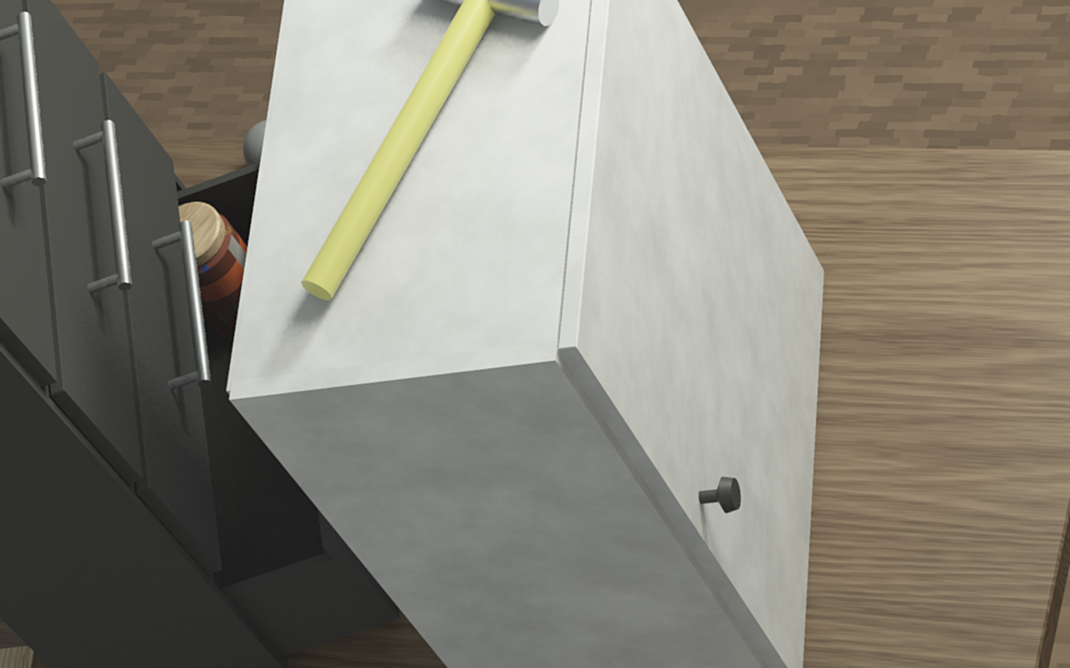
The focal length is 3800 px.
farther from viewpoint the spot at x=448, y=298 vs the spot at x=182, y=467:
The spot at x=182, y=467
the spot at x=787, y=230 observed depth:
3.14 meters
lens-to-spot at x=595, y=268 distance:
2.67 meters
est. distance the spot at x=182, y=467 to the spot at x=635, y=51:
0.55 meters
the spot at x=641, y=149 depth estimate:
2.80 meters
